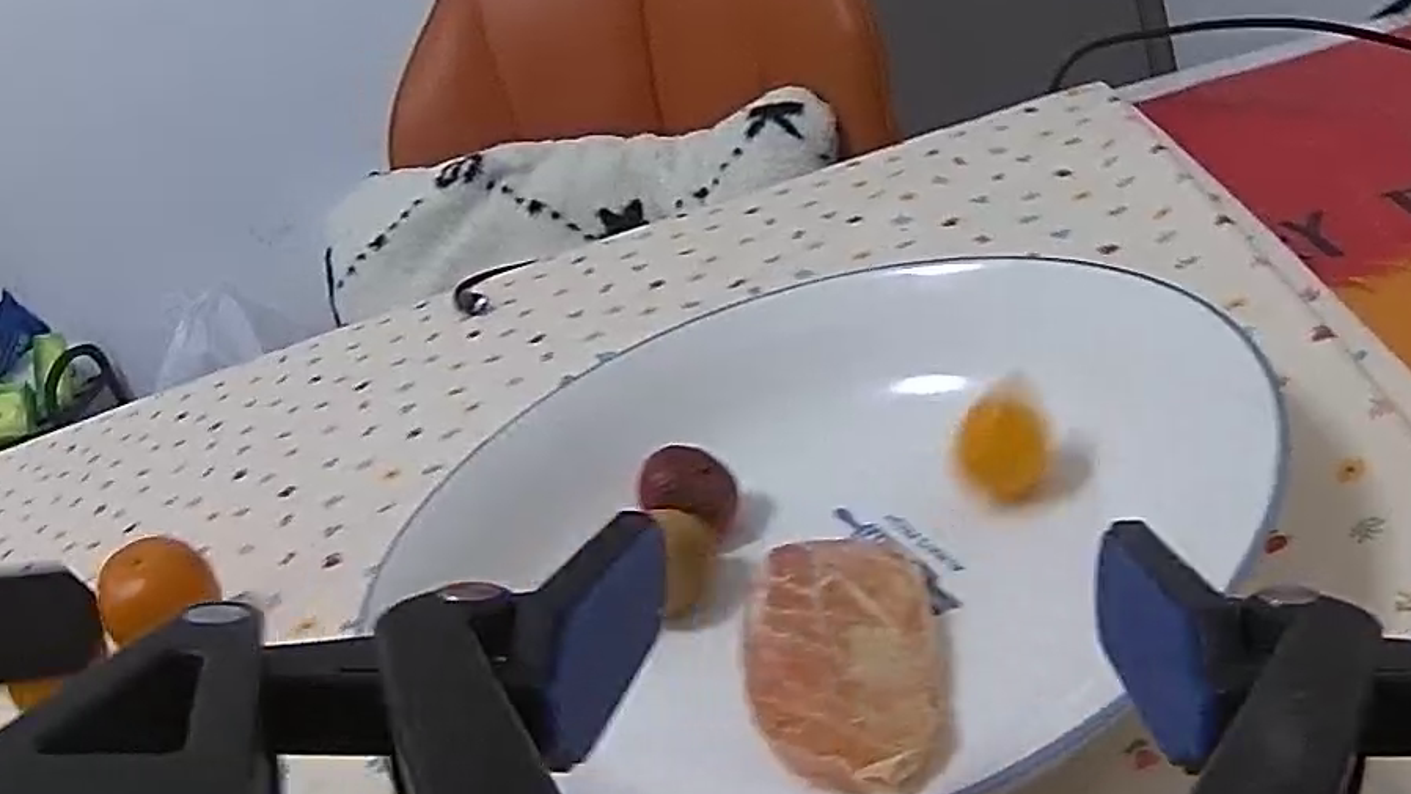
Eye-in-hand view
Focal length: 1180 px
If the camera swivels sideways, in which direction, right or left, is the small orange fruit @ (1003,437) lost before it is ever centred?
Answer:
Left
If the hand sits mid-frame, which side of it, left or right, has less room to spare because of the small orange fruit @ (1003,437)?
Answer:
Right
